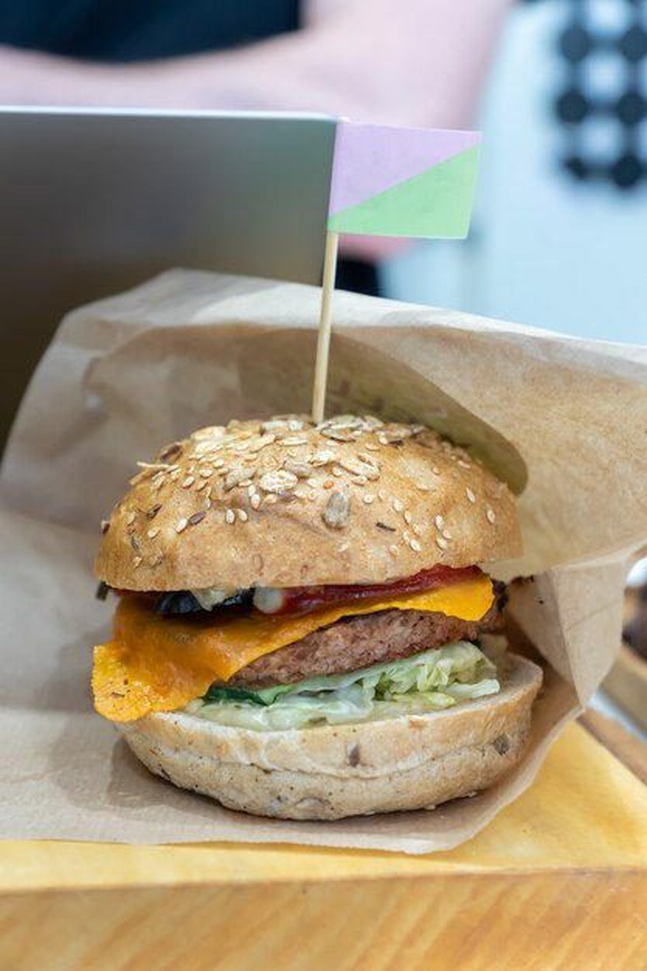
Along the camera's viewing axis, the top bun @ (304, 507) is 44.3 centimeters out.
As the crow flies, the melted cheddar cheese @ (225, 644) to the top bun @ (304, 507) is 4.0 centimeters.
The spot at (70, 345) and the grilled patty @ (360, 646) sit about 16.3 centimeters from each other.
